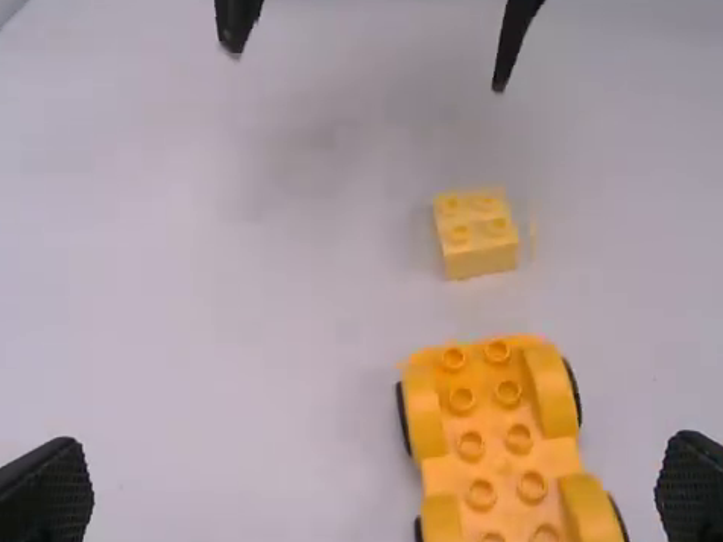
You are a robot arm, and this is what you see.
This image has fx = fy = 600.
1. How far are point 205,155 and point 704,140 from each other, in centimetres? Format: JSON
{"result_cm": 27.0}
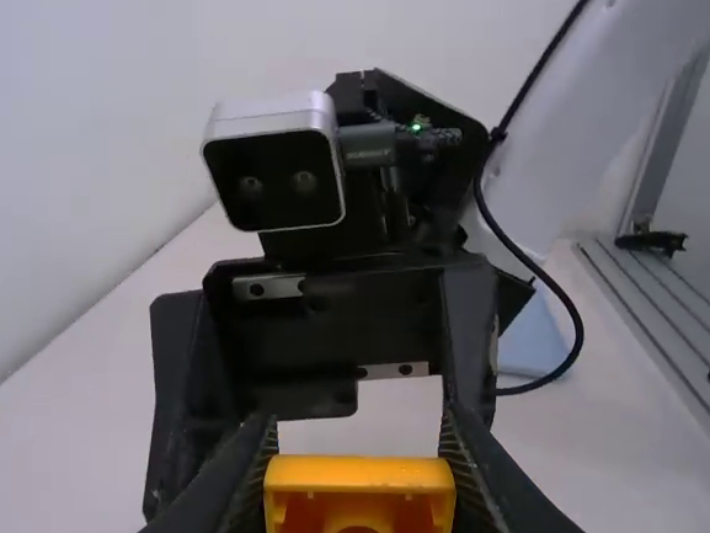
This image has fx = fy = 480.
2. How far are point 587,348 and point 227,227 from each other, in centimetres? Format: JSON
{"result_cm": 58.6}
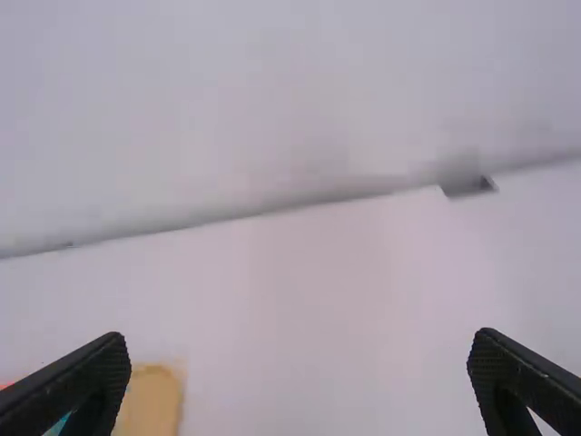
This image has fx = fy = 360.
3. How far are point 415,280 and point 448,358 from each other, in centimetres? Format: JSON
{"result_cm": 8.0}
